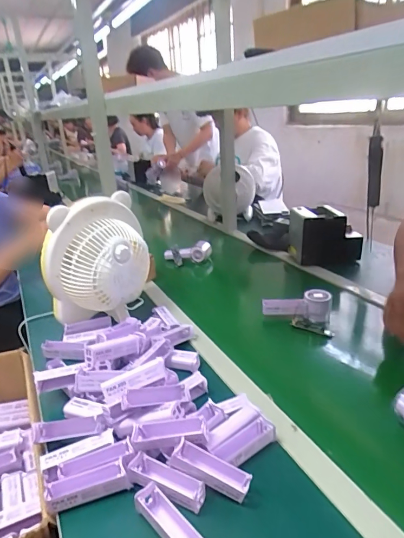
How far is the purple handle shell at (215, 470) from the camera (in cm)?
48.3
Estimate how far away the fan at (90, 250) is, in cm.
83.0
